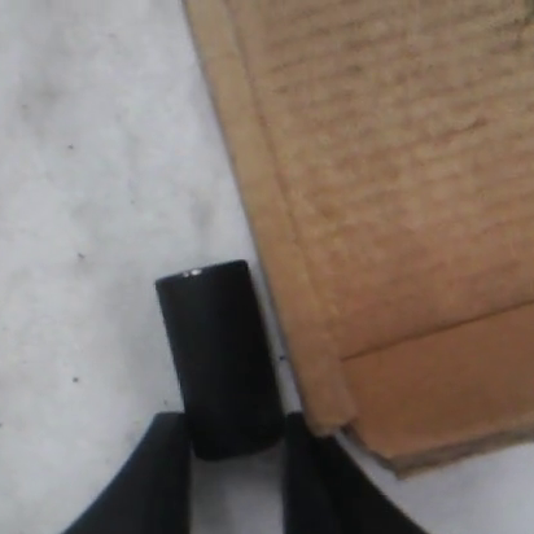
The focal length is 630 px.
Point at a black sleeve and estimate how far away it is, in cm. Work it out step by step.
Position in the image: (218, 349)
Endpoints: (202, 267), (243, 455)
Span in the image = √((243 − 202)² + (455 − 267)²) = 192 px
Physical span ≈ 3.5 cm
Distance from the camera = focal length × physical span ÷ span in the image = 630 × 3.5 ÷ 192 = 11.5 cm
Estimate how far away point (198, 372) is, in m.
0.11
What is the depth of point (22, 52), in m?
0.12
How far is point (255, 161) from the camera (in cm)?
8.5
